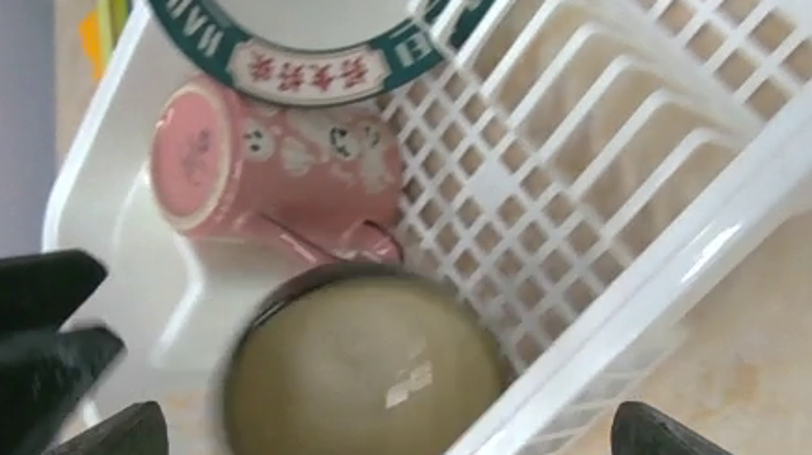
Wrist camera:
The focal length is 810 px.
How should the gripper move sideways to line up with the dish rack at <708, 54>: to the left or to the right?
right

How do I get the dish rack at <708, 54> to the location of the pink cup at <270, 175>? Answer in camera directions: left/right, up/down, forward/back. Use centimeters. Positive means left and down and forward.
20.1, 4.6, 4.7

